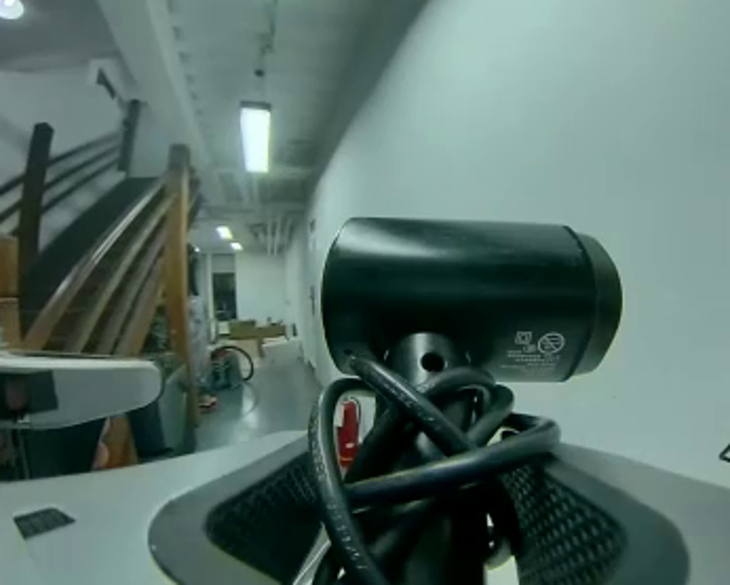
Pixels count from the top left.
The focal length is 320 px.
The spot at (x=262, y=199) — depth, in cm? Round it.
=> 380 cm
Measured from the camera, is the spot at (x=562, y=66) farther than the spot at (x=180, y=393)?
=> No
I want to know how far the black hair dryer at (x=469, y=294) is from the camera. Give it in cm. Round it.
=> 11 cm
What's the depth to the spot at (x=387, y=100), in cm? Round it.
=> 126 cm
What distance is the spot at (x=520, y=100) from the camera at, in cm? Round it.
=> 55 cm
